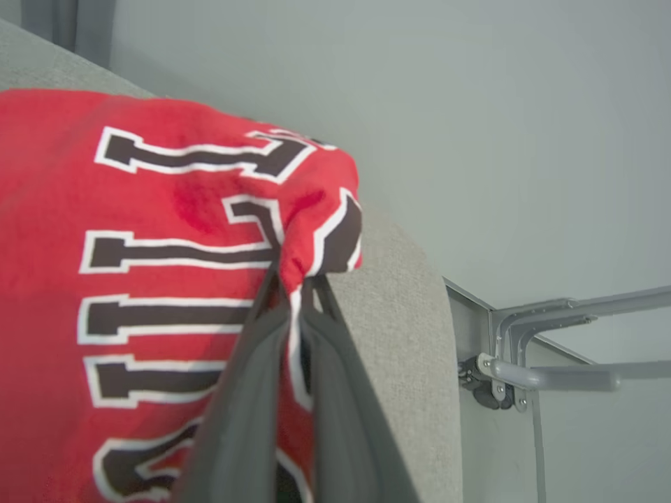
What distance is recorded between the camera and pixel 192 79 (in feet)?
1.419

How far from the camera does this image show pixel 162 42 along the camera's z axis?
390mm

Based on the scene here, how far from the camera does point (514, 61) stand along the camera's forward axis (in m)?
0.374

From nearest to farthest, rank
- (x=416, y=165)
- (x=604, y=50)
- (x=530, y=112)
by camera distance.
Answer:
1. (x=604, y=50)
2. (x=530, y=112)
3. (x=416, y=165)

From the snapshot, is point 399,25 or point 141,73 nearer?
point 399,25

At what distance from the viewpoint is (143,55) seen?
1.333 ft

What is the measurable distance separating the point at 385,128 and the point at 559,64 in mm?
199

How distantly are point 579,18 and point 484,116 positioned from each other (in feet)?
0.406

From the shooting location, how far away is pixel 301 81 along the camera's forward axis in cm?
42.6

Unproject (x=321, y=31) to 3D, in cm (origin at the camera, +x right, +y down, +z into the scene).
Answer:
(-1.5, -24.4, 37.1)

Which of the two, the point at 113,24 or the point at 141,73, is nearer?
the point at 113,24

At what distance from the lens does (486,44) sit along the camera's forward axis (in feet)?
1.208

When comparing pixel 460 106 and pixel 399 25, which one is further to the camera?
pixel 460 106

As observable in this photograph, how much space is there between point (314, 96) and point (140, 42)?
227 mm

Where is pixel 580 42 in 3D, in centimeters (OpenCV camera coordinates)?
(24.3, -20.7, 35.0)

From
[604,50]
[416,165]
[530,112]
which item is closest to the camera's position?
[604,50]

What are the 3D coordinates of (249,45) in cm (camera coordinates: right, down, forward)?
(-10.2, -24.5, 38.9)

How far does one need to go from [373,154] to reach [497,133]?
0.163 metres

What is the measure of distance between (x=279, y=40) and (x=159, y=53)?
0.161 metres

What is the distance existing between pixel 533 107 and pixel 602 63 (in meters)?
0.070

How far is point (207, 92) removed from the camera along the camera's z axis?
0.449 meters

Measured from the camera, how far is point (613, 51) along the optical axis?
1.138 feet

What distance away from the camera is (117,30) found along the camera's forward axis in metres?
0.378
